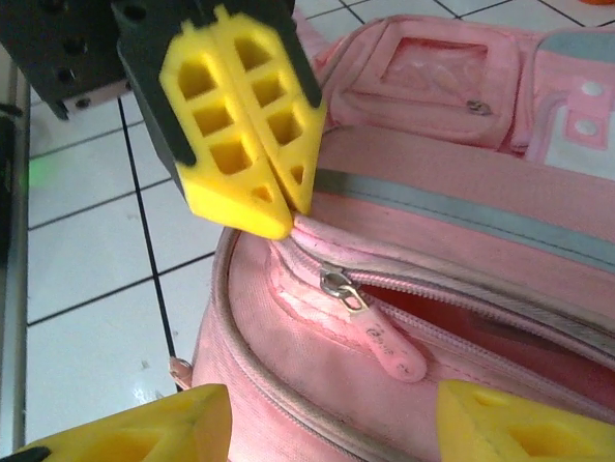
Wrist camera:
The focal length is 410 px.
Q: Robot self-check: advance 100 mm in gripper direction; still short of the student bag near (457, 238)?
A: No.
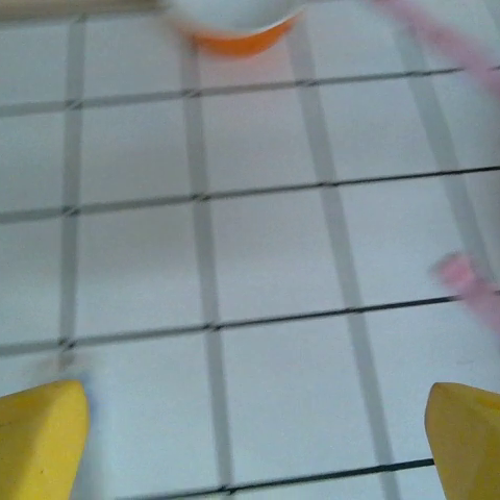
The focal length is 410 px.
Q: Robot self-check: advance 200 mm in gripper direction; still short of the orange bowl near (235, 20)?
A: Yes.
